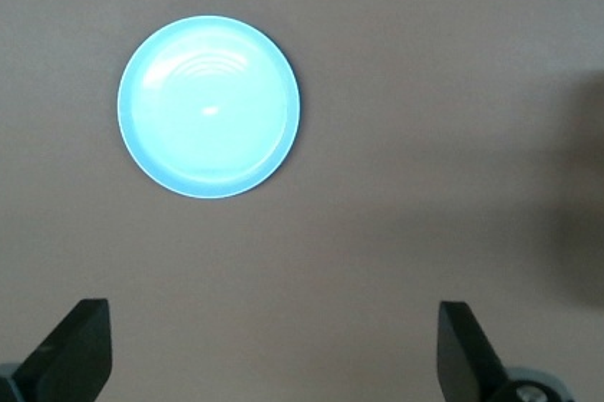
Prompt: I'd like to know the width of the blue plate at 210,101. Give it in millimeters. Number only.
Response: 185

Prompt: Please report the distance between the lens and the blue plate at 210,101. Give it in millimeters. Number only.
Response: 576

